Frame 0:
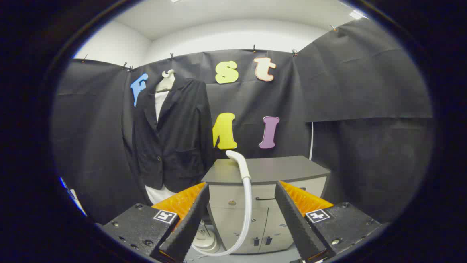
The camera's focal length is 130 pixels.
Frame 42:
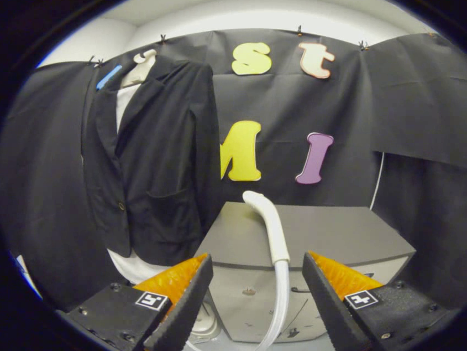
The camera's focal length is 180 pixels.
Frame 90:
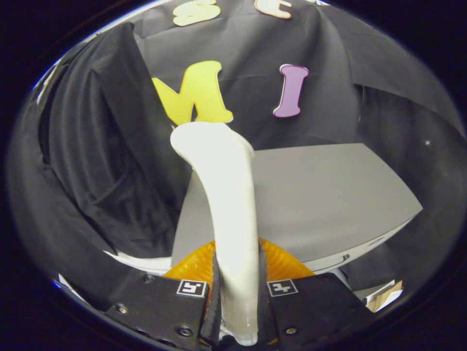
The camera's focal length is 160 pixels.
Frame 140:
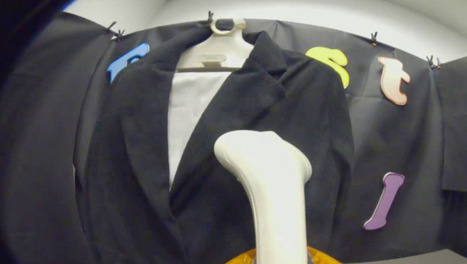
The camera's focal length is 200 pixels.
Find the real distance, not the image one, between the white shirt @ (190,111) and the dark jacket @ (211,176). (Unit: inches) 4.0
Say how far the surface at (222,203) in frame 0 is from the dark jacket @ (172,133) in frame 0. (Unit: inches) 16.0
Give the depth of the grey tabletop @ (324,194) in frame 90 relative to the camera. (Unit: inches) 9.6
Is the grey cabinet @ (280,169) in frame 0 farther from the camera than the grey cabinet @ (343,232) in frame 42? Yes.
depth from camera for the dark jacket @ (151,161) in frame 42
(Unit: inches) 15.4
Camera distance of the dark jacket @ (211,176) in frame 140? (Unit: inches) 8.7
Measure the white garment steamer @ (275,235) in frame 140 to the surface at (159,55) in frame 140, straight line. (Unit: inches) 12.2
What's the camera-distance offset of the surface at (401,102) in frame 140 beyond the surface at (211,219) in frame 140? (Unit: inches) 16.9
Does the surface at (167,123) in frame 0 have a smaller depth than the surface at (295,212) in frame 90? No.
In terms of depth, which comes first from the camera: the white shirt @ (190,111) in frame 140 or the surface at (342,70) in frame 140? white shirt @ (190,111) in frame 140
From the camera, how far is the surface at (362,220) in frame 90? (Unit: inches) 6.8
